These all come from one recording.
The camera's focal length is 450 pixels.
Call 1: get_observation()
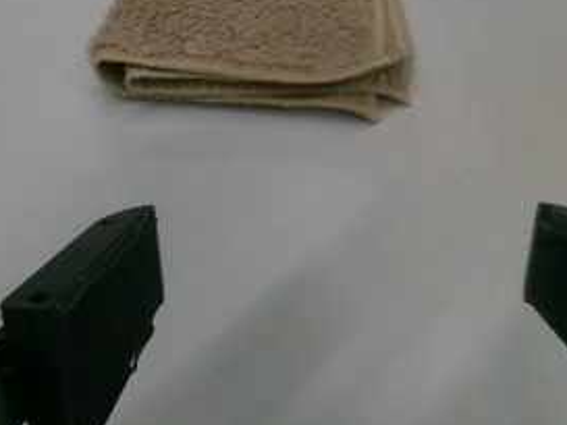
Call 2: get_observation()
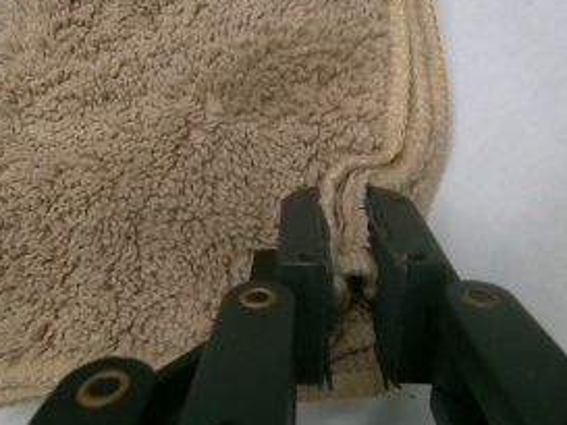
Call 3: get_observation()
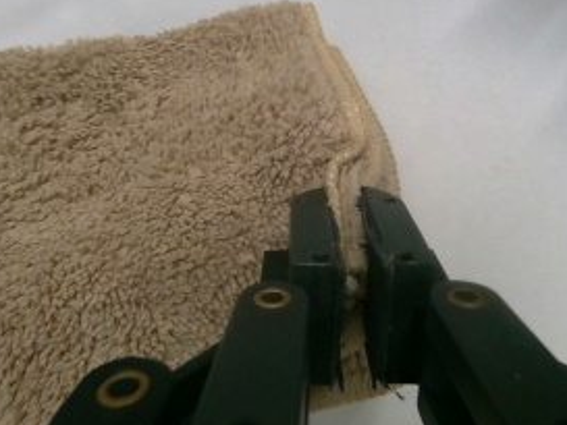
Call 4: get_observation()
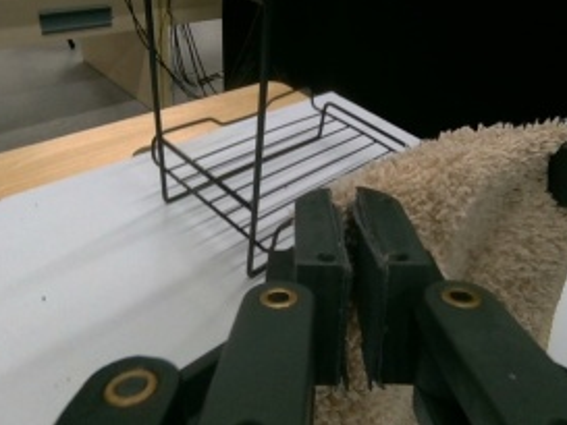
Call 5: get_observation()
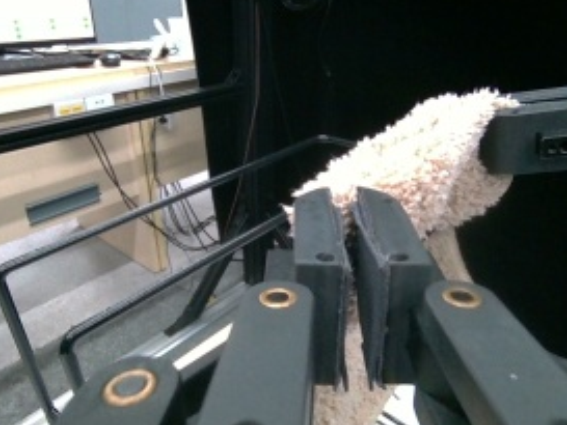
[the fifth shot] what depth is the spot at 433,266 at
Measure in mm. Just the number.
77
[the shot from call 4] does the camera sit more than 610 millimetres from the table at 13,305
no
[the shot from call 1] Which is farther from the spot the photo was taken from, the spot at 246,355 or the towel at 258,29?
towel at 258,29
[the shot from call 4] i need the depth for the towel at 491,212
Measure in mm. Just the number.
139
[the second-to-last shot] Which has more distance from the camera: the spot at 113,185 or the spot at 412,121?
spot at 412,121
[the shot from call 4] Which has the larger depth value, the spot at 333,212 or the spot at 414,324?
spot at 333,212
